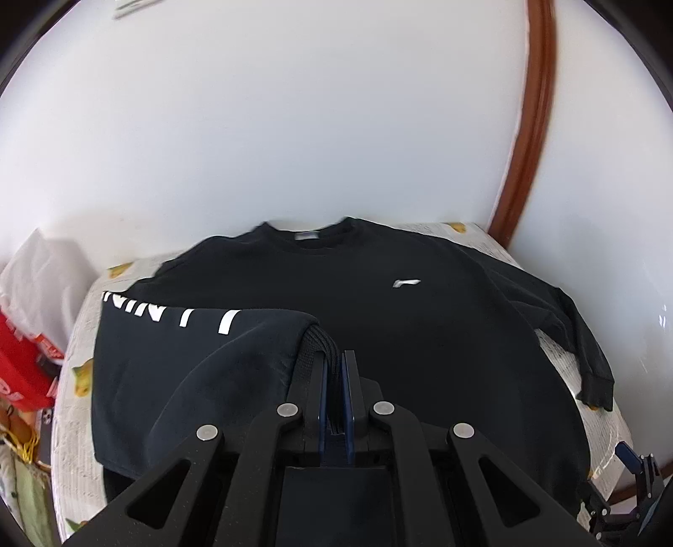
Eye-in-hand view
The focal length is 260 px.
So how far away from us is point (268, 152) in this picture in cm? 40.0
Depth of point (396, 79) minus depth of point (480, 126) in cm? -10.6
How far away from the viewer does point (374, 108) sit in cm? 39.3
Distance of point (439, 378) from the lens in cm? 25.1
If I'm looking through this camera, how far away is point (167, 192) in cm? 37.7
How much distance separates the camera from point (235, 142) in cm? 36.7
